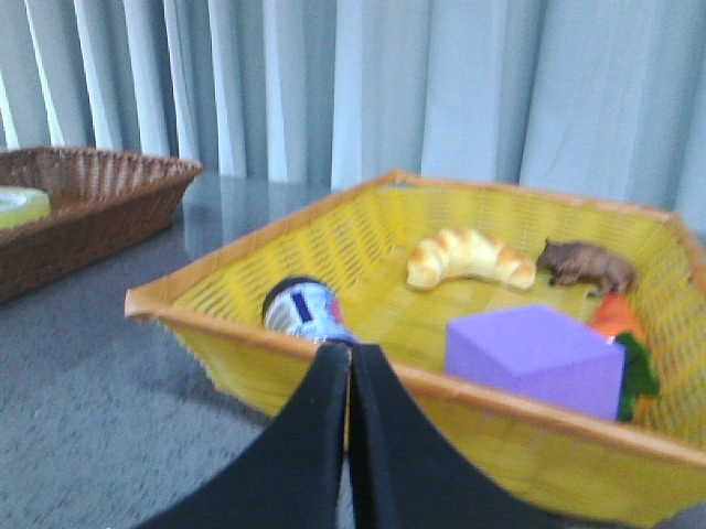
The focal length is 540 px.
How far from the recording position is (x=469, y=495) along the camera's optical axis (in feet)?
0.204

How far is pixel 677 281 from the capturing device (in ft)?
1.271

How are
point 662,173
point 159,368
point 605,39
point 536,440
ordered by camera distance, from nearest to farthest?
point 536,440 → point 159,368 → point 605,39 → point 662,173

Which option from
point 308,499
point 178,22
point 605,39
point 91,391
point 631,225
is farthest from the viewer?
point 178,22

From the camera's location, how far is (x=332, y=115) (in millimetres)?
800

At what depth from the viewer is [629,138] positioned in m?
0.660

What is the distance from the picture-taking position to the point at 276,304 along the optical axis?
0.323 meters

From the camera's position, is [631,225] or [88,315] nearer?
[88,315]

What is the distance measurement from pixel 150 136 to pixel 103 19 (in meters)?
0.184

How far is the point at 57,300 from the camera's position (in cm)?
43.8

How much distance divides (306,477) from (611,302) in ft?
1.222

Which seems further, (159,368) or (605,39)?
(605,39)

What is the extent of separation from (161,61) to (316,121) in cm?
26.7

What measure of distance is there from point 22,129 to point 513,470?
998 mm

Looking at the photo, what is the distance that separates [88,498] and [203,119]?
2.310 ft

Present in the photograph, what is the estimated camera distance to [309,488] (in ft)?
0.208

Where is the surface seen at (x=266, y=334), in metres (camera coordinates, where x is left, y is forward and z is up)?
(0.037, 0.241, -0.037)

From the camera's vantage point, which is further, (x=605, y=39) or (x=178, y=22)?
(x=178, y=22)

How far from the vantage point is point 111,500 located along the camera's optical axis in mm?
256

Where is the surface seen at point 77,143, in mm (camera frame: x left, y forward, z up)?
(462, 933, 184)

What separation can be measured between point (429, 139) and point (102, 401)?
0.553 meters

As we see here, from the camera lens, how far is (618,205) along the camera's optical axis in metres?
0.528

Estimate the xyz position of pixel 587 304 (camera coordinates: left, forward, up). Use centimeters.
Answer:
(-19.5, 44.8, -4.3)
